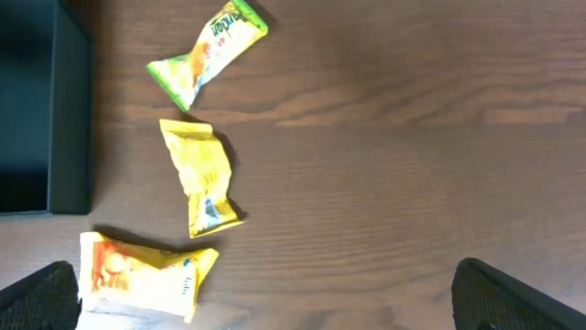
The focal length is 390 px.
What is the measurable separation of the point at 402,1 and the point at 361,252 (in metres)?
0.279

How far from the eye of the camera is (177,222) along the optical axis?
366 millimetres

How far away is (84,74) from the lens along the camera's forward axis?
1.153ft

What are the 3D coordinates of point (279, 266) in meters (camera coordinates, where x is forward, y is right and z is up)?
(0.377, -0.014, -0.097)

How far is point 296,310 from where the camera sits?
1.228ft

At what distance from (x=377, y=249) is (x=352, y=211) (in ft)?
0.145

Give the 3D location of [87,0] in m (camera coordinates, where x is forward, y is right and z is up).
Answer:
(0.381, -0.216, 0.172)

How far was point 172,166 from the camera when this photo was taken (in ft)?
1.220

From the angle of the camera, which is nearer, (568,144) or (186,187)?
(186,187)

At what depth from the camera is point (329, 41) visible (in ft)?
1.370

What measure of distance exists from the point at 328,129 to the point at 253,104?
0.082 metres

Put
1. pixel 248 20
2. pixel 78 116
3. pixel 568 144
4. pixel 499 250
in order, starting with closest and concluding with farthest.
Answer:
pixel 78 116, pixel 248 20, pixel 499 250, pixel 568 144

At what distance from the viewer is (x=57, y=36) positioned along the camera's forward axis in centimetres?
29.7

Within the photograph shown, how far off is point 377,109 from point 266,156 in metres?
0.128

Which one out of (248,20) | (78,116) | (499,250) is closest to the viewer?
(78,116)

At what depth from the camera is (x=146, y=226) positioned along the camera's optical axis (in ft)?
1.184

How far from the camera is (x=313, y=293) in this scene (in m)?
0.379

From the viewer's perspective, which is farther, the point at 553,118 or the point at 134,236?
the point at 553,118

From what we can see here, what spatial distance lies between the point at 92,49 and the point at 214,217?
0.214 metres

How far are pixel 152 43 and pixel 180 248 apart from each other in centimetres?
20.9

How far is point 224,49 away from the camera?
372mm

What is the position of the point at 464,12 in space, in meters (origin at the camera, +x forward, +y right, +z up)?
(0.449, 0.194, 0.173)
